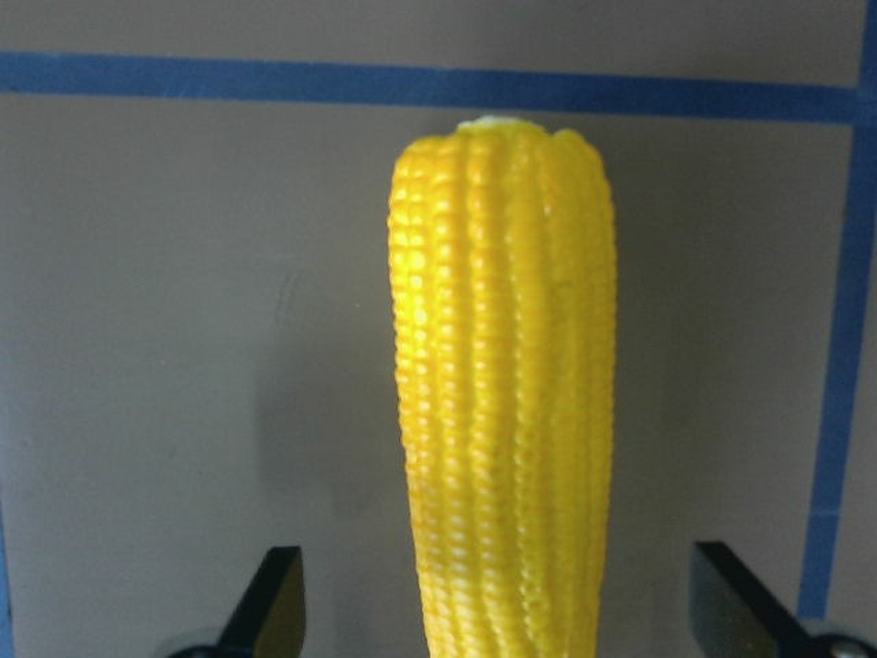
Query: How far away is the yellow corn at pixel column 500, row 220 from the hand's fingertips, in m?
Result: 0.088 meters
